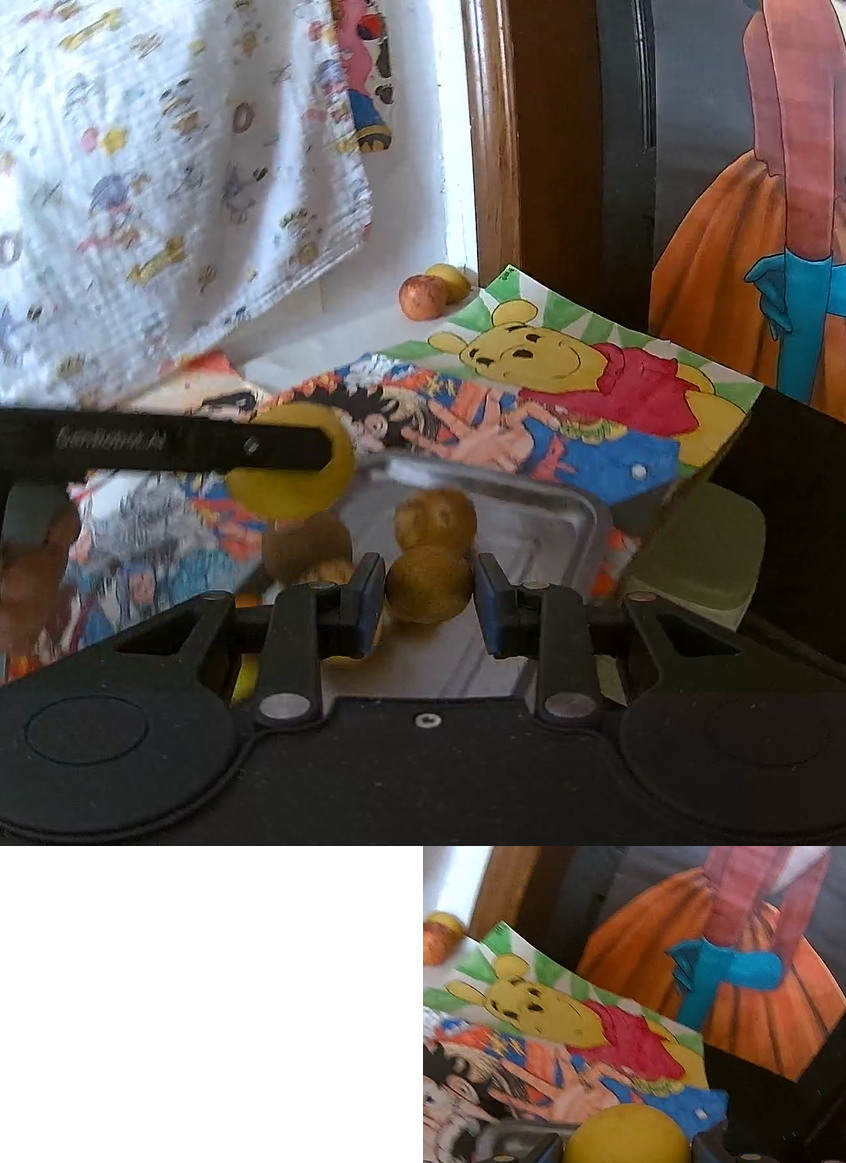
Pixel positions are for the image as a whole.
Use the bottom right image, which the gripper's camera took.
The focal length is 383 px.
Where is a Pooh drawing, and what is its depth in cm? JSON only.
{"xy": [582, 1021], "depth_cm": 50.9}
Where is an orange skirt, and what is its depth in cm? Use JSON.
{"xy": [736, 939], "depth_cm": 74.3}
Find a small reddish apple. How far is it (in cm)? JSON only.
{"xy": [431, 942], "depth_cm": 44.4}
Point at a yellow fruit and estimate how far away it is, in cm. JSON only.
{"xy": [450, 921], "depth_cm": 49.8}
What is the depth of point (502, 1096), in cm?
32.8
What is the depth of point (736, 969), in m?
0.772
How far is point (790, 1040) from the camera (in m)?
0.837
